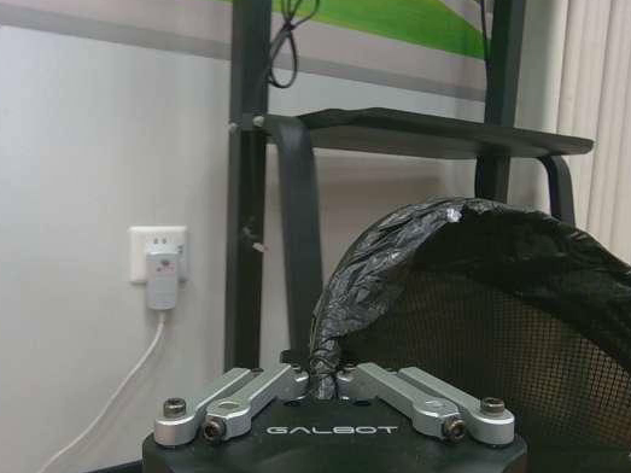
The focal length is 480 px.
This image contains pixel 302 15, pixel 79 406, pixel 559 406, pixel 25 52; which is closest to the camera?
pixel 559 406

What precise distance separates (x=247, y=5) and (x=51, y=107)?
0.29 meters

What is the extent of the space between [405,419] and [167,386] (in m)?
0.66

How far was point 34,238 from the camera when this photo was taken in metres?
0.62

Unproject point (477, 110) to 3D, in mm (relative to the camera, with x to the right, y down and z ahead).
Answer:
(341, -266, 1027)

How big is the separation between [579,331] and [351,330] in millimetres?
176

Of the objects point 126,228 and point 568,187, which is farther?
point 568,187

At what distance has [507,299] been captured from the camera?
30.2cm

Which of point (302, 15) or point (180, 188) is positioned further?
point (302, 15)

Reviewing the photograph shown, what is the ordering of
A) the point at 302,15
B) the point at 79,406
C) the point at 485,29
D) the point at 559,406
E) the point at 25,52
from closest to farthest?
the point at 559,406 → the point at 25,52 → the point at 79,406 → the point at 302,15 → the point at 485,29

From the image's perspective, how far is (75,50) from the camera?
0.62m

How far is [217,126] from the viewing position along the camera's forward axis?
2.409 ft

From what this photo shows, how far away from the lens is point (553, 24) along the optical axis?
0.91 metres

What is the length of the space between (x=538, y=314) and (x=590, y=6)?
35.15 inches

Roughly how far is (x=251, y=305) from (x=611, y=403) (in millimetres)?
443

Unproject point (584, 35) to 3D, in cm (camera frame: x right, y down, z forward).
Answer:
(51.4, -38.5, 93.9)

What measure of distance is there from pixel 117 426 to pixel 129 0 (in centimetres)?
62.3

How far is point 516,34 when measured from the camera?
0.88 meters

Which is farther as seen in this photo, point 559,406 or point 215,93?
point 215,93

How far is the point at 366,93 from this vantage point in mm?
873

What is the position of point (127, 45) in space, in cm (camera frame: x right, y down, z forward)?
(-26.3, -26.7, 65.3)

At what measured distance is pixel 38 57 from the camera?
0.60 meters

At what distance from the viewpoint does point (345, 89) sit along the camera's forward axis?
0.85 metres
